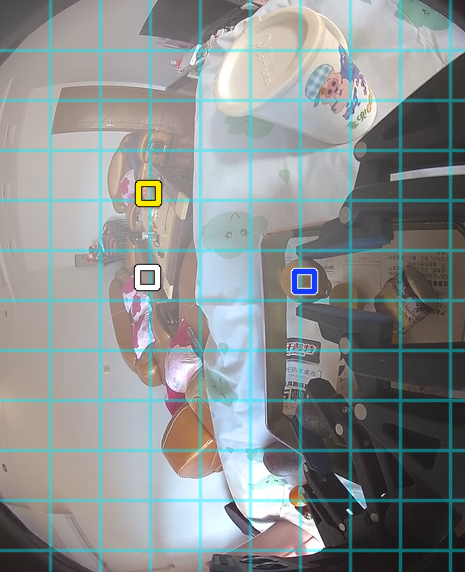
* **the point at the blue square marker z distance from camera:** 11 centimeters
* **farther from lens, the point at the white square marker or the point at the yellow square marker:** the point at the white square marker
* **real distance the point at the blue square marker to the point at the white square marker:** 263 centimeters
